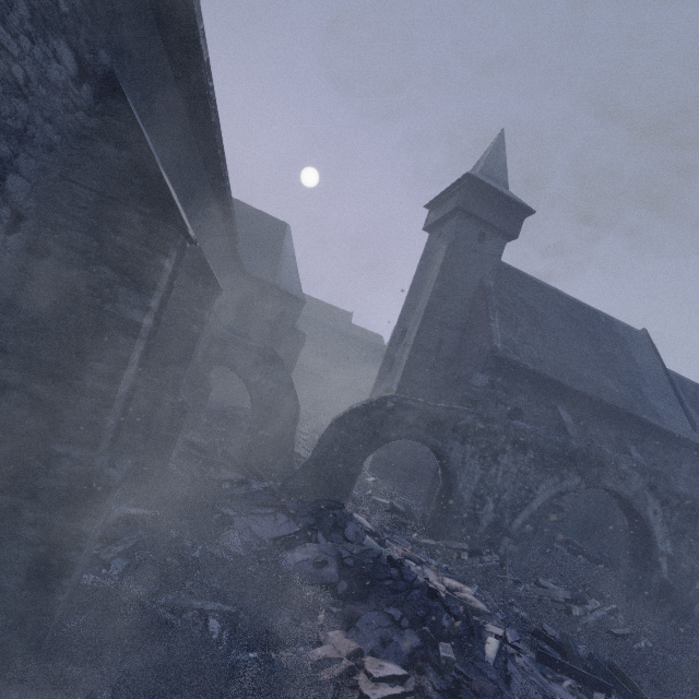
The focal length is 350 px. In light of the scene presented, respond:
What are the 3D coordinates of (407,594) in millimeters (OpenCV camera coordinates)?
(1087, 4560, 6500)

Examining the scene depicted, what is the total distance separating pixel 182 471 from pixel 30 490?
5617 mm

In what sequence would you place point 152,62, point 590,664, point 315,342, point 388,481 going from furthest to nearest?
point 315,342
point 388,481
point 590,664
point 152,62

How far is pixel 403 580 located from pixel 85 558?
221 inches

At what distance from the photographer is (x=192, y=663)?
418 centimetres

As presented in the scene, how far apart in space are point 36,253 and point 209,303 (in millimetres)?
4392

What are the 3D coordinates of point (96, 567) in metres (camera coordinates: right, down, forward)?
(-3.71, 3.20, 5.13)

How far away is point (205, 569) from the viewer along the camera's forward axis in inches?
227

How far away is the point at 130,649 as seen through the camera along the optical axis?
4164 millimetres

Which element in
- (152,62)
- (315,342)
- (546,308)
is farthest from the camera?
(315,342)

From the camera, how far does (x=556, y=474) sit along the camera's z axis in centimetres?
1126

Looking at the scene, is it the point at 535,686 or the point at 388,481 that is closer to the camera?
the point at 535,686

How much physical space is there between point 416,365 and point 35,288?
49.3 ft

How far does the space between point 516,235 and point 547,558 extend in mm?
14757

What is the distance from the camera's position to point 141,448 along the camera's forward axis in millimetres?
7691

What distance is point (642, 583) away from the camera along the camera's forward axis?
11781 millimetres

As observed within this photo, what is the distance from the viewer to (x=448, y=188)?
18688 mm

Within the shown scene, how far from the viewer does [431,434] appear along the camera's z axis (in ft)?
34.5

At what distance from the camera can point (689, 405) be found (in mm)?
20875

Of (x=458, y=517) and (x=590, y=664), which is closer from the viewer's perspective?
(x=590, y=664)

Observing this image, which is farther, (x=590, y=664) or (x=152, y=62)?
(x=590, y=664)

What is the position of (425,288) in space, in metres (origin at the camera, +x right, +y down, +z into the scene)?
(3.93, -3.14, 18.09)

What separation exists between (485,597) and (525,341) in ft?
37.4
